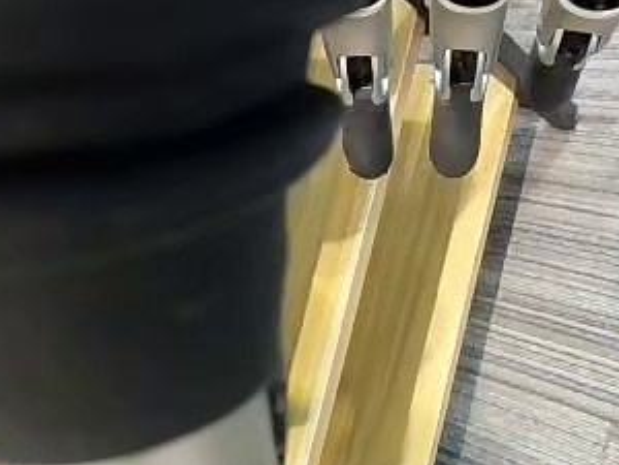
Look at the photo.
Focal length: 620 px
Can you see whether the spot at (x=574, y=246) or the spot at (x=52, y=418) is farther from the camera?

spot at (x=574, y=246)

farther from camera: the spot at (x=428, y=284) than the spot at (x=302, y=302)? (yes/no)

yes

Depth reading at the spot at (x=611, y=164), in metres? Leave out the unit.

0.563

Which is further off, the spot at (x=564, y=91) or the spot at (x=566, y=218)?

spot at (x=566, y=218)

